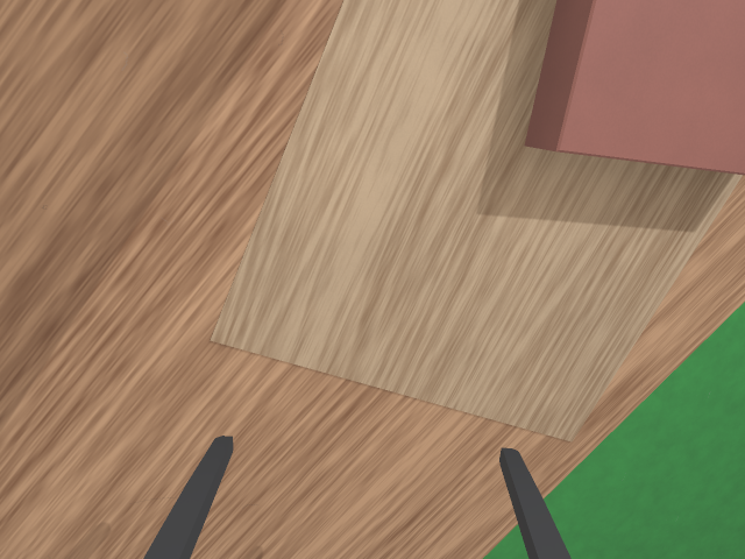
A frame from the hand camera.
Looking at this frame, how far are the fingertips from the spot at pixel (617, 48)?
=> Approximately 15.9 cm
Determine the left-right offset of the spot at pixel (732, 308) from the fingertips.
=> Right: 19.5 cm
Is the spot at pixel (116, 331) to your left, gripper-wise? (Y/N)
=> Y
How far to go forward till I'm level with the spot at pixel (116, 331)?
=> Approximately 5.4 cm
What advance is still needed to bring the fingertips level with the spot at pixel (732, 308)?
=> Approximately 12.8 cm
